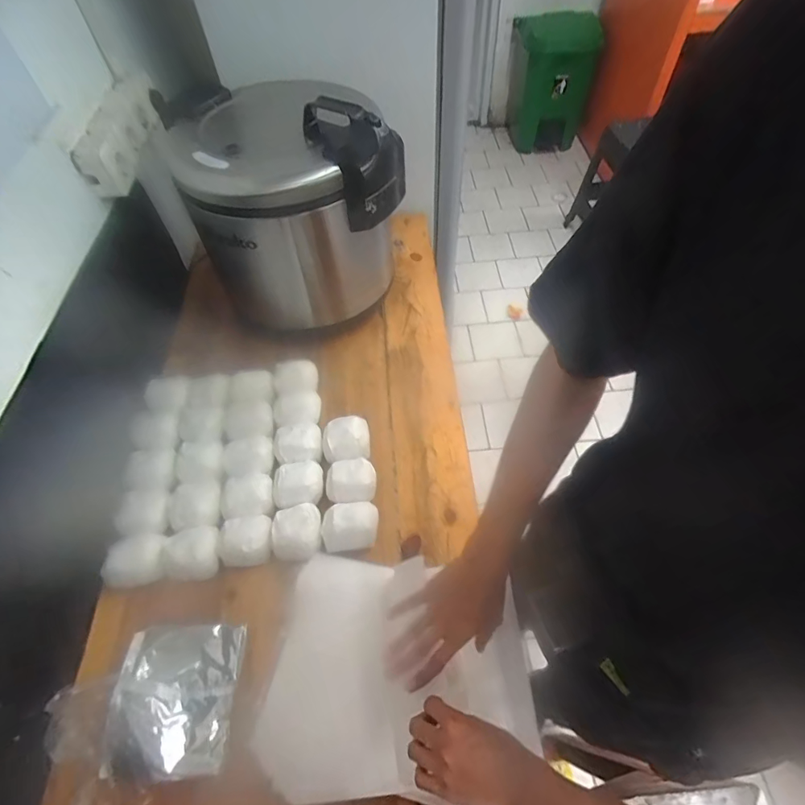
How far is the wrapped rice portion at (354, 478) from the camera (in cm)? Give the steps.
Edge pixels: (325, 480), (376, 480)
Actual size ≈ 8.3 cm
Size in pixels = 376 − 325 = 51 px
Focal length ≈ 460 px
Depth = focal length × actual size ÷ size in pixels = 460 × 8.3 ÷ 51 = 74.9 cm
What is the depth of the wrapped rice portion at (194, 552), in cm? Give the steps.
Edge pixels: (162, 554), (218, 554)
Actual size ≈ 8.3 cm
Size in pixels = 218 − 162 = 56 px
Depth = focal length × actual size ÷ size in pixels = 460 × 8.3 ÷ 56 = 68.2 cm
